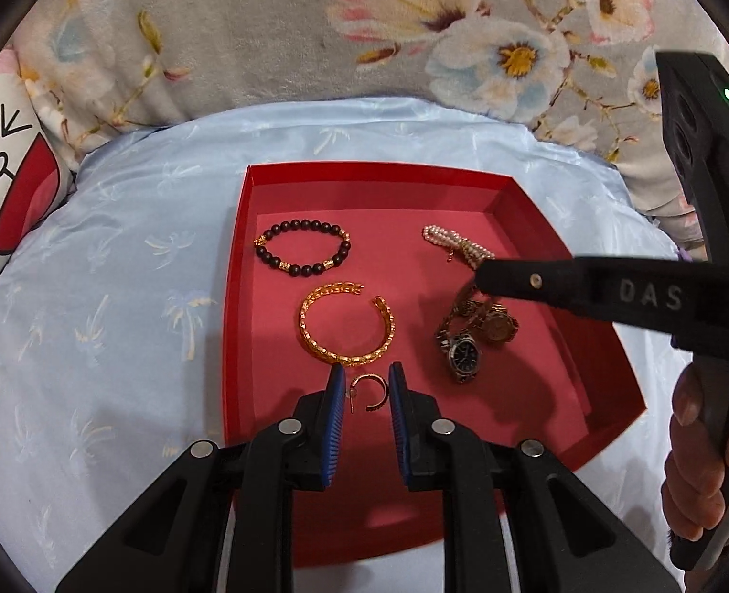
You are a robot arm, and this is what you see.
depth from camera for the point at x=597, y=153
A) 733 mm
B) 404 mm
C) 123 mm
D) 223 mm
B
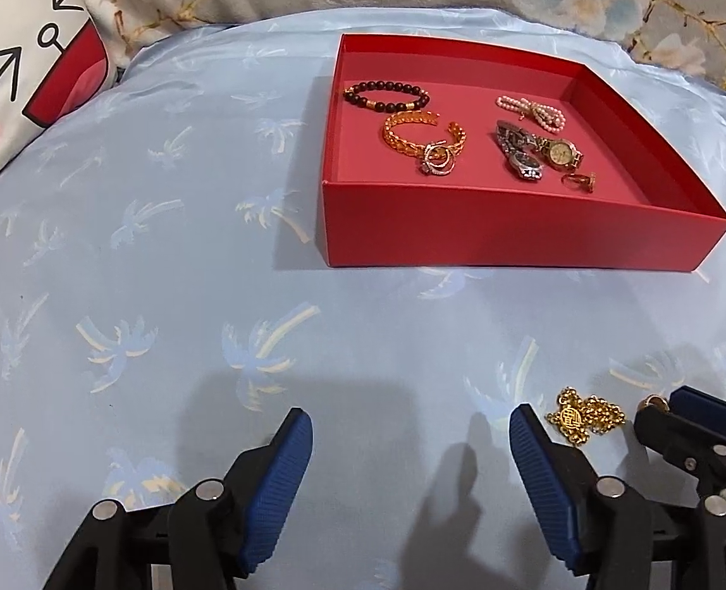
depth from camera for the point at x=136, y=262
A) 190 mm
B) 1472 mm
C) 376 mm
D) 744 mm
A
